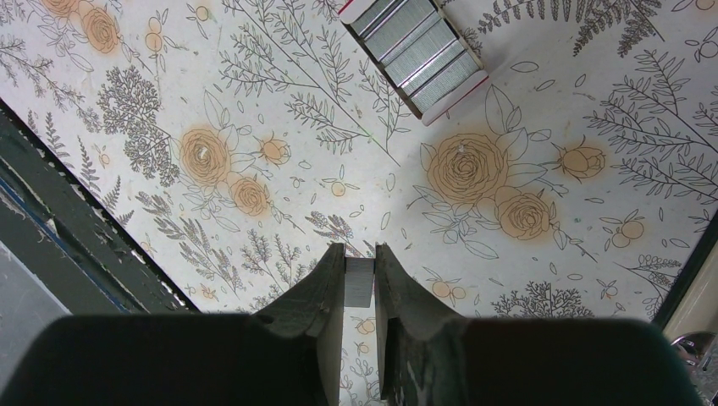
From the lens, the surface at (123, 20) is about 23 cm away.
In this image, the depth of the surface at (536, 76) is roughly 18 cm.
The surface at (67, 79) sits 26 cm from the camera.
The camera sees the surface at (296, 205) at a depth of 24 cm.
